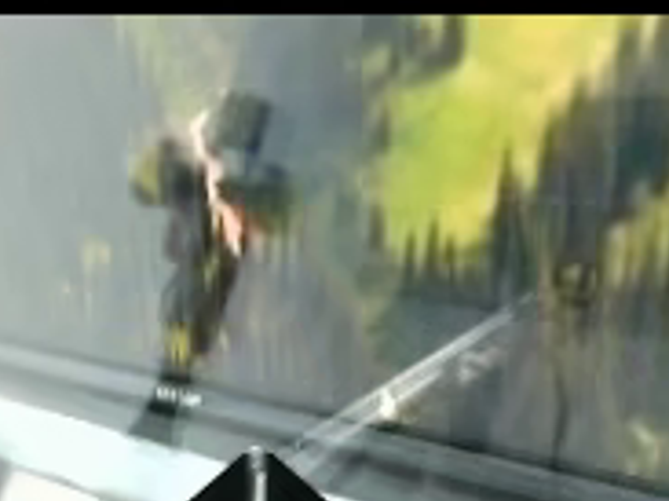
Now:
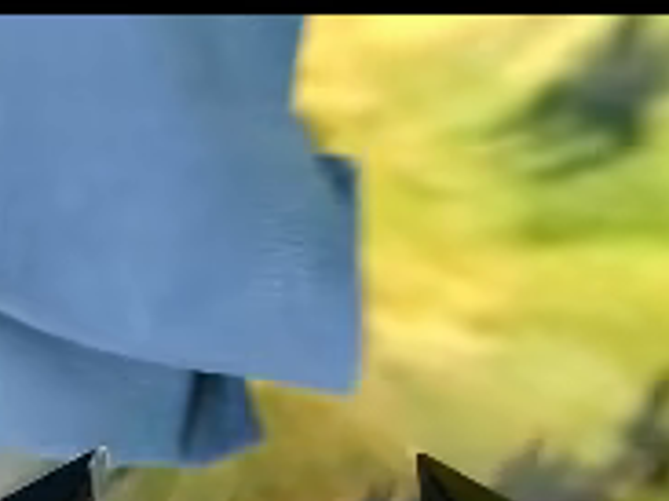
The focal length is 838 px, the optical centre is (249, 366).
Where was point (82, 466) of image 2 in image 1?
on the gripper
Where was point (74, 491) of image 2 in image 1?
on the gripper
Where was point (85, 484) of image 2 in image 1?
on the gripper
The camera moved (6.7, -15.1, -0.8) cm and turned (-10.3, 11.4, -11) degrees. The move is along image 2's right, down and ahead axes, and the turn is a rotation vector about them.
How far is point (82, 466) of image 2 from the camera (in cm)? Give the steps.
Match in image 1: it moves with the camera, so can't triangulate
Depth ≈ 19.0 cm
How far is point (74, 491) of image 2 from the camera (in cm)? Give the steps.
Match in image 1: it moves with the camera, so can't triangulate
Depth ≈ 17.9 cm
